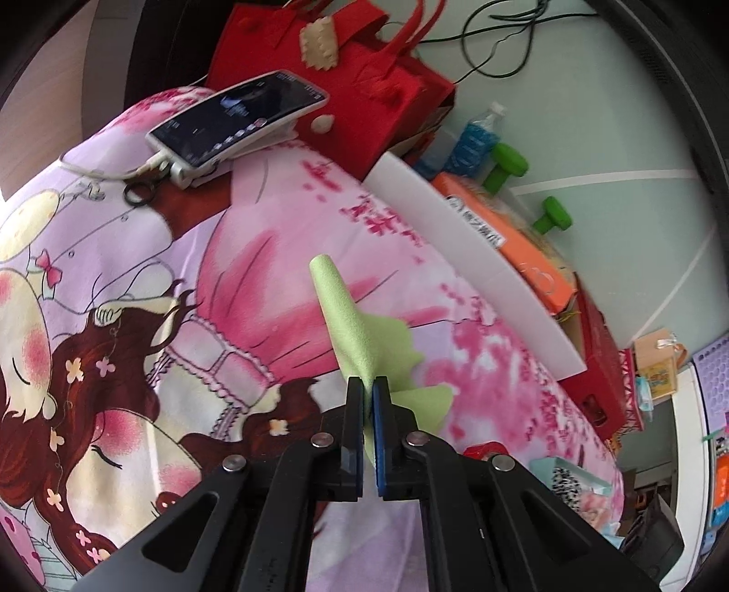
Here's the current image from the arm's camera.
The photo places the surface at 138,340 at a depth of 10.9 cm.
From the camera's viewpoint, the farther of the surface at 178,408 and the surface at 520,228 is the surface at 520,228.
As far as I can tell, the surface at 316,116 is 26.1 cm from the camera.
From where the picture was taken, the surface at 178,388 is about 11.4 cm away.
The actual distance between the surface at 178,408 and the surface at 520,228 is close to 40.8 cm.
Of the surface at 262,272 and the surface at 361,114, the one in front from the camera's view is the surface at 262,272.
